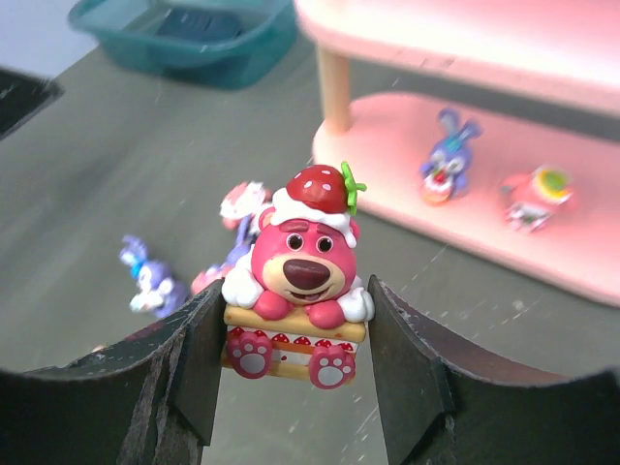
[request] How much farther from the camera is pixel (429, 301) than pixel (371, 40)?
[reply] 3.7in.
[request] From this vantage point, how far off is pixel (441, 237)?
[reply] 14.2in.
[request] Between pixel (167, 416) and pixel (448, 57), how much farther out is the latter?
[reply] 6.0in.
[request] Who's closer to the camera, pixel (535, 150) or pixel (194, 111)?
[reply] Pixel (535, 150).
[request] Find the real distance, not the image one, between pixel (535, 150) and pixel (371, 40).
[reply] 9.6in.
